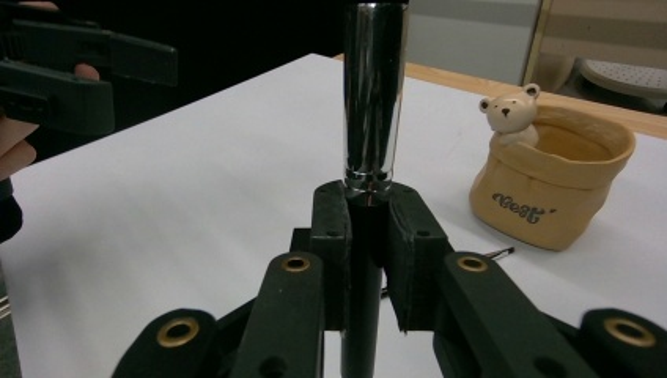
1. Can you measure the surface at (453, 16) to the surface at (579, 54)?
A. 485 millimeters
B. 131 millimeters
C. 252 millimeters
A. 485 millimeters
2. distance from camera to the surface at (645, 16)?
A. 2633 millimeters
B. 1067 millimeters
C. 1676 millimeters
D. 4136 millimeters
B. 1067 millimeters
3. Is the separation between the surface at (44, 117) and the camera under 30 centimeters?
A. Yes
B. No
A. Yes
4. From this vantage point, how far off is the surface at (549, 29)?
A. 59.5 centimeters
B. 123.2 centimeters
B. 123.2 centimeters
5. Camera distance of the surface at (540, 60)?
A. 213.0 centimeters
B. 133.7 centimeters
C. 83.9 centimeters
B. 133.7 centimeters
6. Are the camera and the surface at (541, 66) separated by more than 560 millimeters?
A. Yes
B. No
A. Yes
